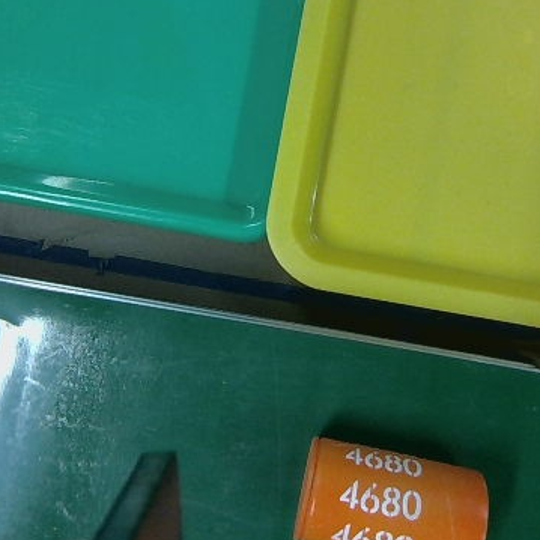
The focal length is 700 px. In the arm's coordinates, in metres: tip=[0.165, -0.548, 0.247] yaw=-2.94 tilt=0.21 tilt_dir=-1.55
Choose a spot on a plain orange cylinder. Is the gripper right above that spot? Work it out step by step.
Plain orange cylinder: at (376, 504)
Going straight down, the gripper lands at: (348, 365)
Offset right in the picture ≈ 0.010 m
Offset up in the picture ≈ -0.059 m
Picture right, in the arm's axes = (cos(yaw), sin(yaw)) = (cos(-2.94), sin(-2.94)) = (-0.980, -0.200)
Picture up, in the arm's axes = (-sin(yaw), cos(yaw)) = (0.200, -0.980)
Move = offset right * picture right + offset up * picture up = 0.010 * (-0.980, -0.200) + (-0.059) * (0.200, -0.980) = (-0.022, 0.056) m
Target = tip + move = (0.165, -0.548) + (-0.022, 0.056) = (0.143, -0.492) m
Distance to move = sqrt((-0.022)^2 + 0.056^2) = 0.060 m
Lined up (within 0.02 m)? 0.060 >= 0.02, so no
